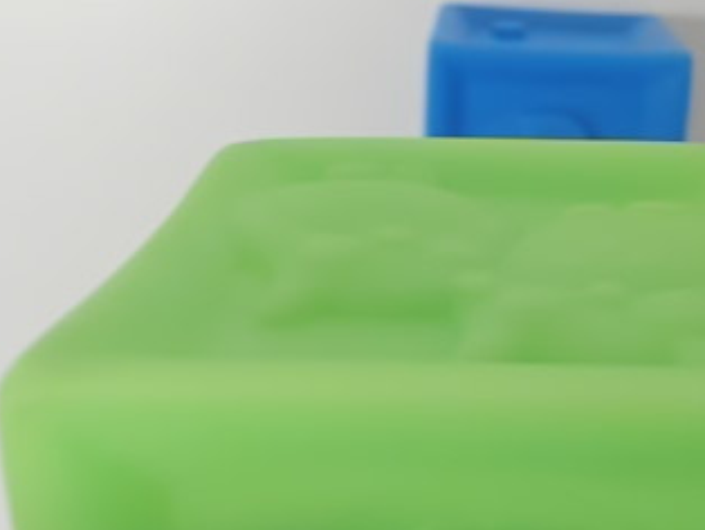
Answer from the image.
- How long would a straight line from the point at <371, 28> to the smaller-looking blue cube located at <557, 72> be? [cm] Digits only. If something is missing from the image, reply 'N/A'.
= 6.6
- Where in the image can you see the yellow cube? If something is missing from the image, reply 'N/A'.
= N/A
